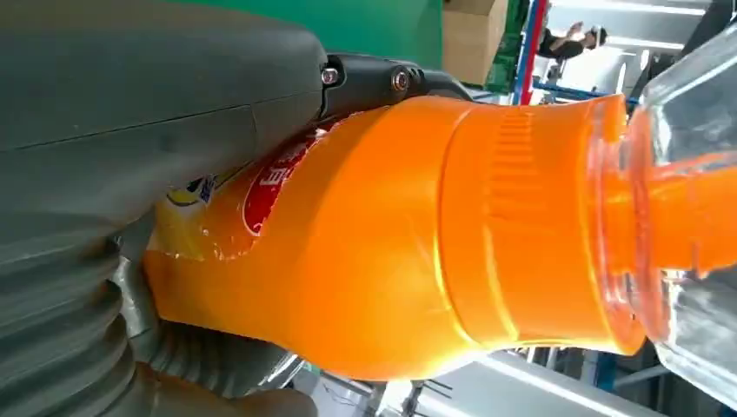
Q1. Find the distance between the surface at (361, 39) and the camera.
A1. ~0.569 m

